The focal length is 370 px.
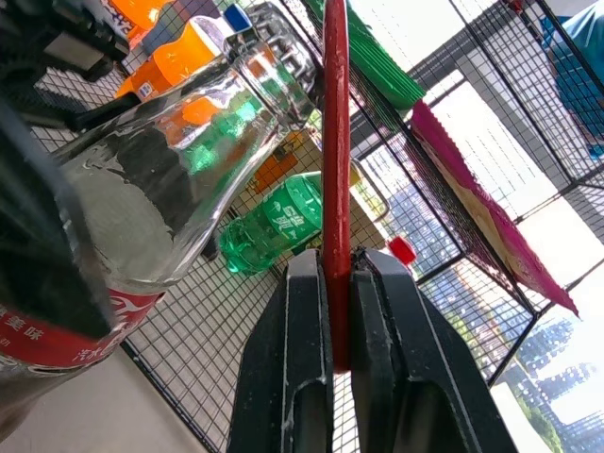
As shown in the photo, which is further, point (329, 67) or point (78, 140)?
point (78, 140)

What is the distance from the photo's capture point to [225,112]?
11.0cm

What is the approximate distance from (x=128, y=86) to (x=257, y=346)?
364 millimetres

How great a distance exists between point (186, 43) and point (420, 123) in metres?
0.241

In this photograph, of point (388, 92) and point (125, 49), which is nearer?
point (125, 49)

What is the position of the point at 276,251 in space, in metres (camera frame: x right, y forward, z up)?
(-0.021, 0.362, -0.025)

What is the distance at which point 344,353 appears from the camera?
77mm

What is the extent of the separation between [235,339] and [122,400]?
0.121 meters

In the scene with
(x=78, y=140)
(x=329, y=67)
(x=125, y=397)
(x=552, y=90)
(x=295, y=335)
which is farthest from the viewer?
(x=552, y=90)

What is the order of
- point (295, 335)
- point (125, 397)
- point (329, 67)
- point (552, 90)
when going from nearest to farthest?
point (295, 335) < point (329, 67) < point (125, 397) < point (552, 90)

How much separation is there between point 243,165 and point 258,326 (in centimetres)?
6.0

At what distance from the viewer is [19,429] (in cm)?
14.2

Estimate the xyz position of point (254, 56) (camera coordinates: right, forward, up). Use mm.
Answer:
(-13, 113, 52)

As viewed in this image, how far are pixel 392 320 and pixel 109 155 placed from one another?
0.278ft

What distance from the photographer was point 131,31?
0.377 meters

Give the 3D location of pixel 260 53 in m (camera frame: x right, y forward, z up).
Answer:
(-0.011, 0.113, 0.053)

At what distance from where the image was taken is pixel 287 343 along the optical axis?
0.064 metres

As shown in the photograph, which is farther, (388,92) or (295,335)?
(388,92)

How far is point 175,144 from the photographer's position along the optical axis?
0.343ft

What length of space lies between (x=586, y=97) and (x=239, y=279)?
34.0cm

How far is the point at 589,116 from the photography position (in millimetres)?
317

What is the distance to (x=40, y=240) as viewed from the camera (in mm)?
76

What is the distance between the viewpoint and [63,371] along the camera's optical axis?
10.4cm
